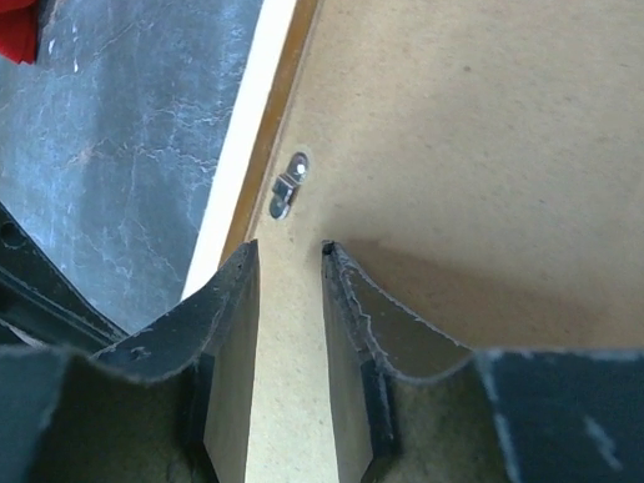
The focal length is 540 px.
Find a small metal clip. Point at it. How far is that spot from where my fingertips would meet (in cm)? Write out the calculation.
Where the fingertips would meet: at (289, 253), depth ≈ 15.0 cm
Small metal clip: at (288, 181), depth ≈ 16.5 cm
Forward = object depth − fingertip depth = 16.5 − 15.0 = 1.5 cm
Right of the fingertips ≈ 0.0 cm
Down from the fingertips ≈ -2.0 cm
Total distance = √(forward² + right² + down²) = √(1.5² + 0.0² + (-2.0)²) = 2.5 cm
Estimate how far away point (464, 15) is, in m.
0.124
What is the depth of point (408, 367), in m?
0.070
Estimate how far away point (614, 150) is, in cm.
10.1
